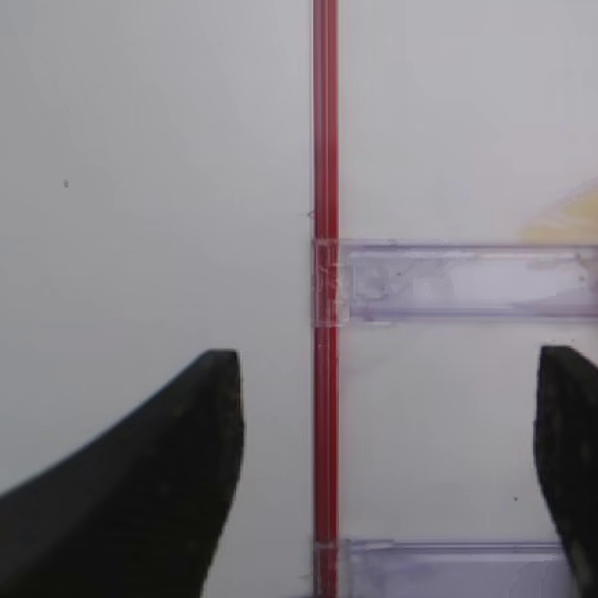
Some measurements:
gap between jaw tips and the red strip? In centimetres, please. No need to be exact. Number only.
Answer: 19
